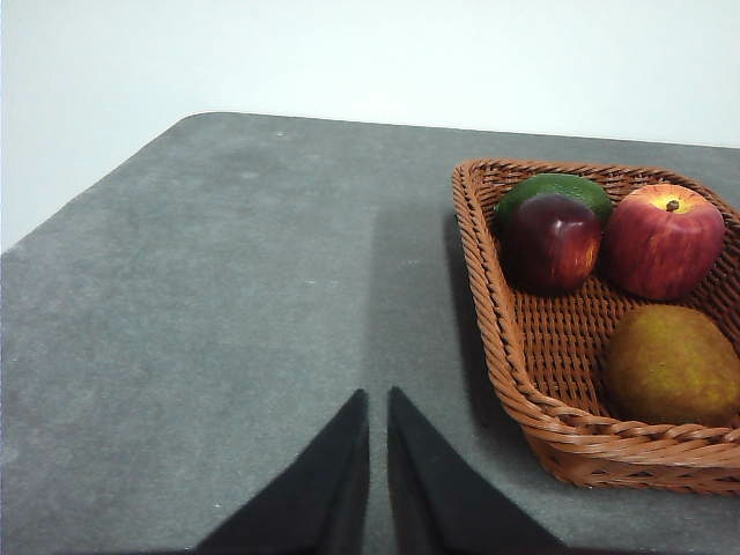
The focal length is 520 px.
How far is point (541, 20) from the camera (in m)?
0.631
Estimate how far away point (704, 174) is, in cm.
61.4
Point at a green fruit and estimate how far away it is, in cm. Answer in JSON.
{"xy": [672, 372], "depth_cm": 23.7}
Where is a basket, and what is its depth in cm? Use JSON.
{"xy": [544, 343], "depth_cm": 31.3}
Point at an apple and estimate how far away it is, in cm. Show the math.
Location: (664, 234)
Edge pixels: (636, 294), (689, 188)
Apparent size = √((689 - 636)² + (294 - 188)²) = 119 px
Actual size ≈ 7.8 cm
Depth = focal length × actual size / apparent size = 520 × 7.8 / 119 = 34.1 cm
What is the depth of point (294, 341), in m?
0.317
